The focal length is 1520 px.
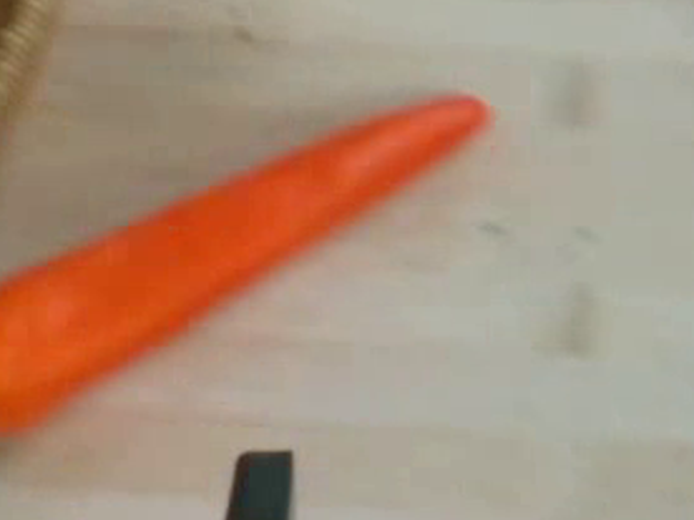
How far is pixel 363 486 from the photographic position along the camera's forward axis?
44.0 cm

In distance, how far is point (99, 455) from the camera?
44.1cm

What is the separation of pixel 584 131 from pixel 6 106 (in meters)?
0.174

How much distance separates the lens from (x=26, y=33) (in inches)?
15.63

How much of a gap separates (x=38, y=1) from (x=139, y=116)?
0.235ft

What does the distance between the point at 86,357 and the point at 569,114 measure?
0.164 metres

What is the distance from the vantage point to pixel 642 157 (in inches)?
18.18

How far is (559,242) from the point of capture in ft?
1.495

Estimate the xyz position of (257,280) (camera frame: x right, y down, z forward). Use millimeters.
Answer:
(-26, 6, 451)

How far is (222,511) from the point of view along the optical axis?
0.438 meters

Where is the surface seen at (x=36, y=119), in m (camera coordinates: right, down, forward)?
(-0.094, -0.043, 0.464)

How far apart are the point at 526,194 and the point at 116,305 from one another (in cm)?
12.8

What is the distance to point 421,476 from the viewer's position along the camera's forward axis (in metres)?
0.441

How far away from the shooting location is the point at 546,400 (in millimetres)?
445

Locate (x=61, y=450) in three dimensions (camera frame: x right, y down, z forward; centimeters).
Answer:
(-8.2, 5.5, 44.2)

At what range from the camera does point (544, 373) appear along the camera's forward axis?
447 millimetres

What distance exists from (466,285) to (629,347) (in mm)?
52

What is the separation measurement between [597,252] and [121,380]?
0.479ft
